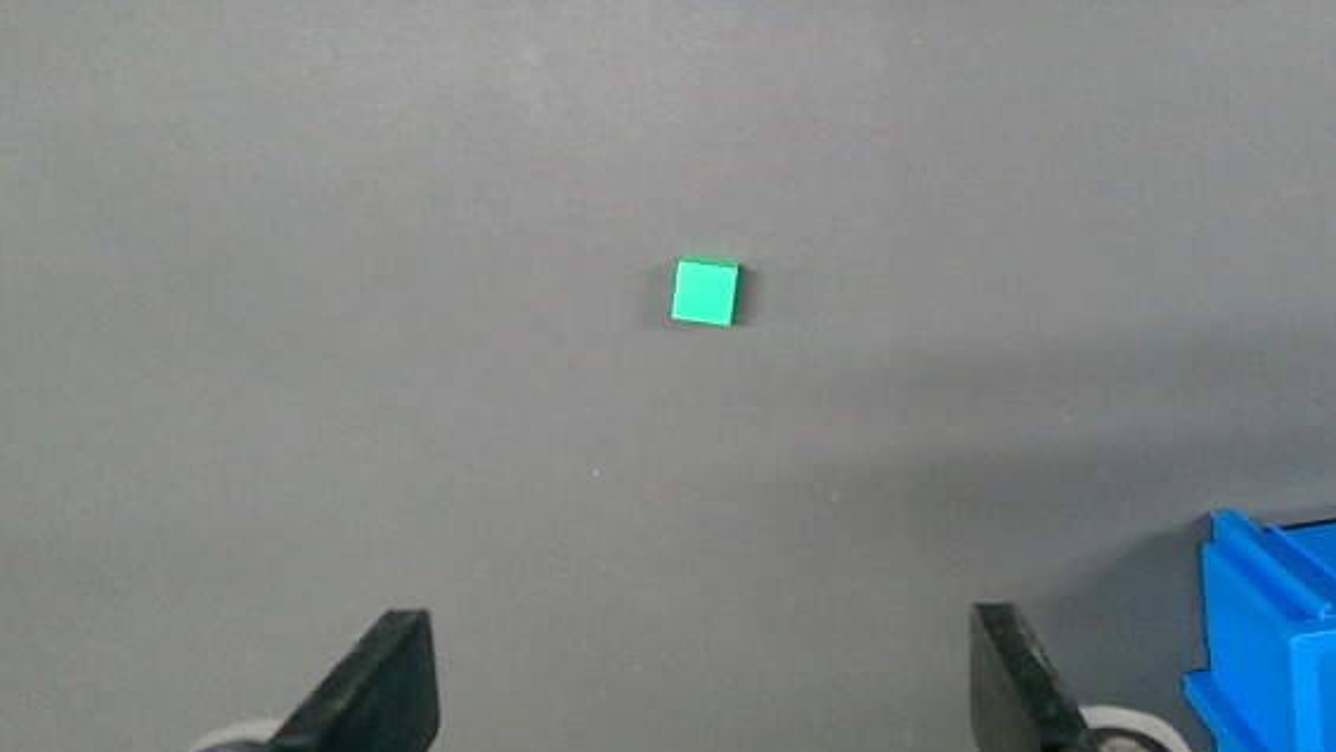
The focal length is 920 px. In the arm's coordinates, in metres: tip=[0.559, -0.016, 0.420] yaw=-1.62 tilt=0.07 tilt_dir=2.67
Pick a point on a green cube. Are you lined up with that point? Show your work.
Green cube: pixel (705, 282)
Where the gripper would land: (768, 316)
Gap right in the picture ≈ -0.036 m
Gap up in the picture ≈ 0.026 m
Picture right, in the arm's axes = (cos(yaw), sin(yaw)) = (cos(-1.62), sin(-1.62)) = (-0.049, -0.999)
Picture up, in the arm's axes = (-sin(yaw), cos(yaw)) = (0.999, -0.049)
Move = gap right × picture right + gap up × picture up = -0.036 × (-0.049, -0.999) + 0.026 × (0.999, -0.049) = (0.028, 0.035) m
Target = tip + move = (0.559, -0.016) + (0.028, 0.035) = (0.587, 0.019) m
Length of the move = √(0.028² + 0.035²) = 0.045 m
Lined up (within 0.02 m)? 0.045 ≥ 0.02, so no
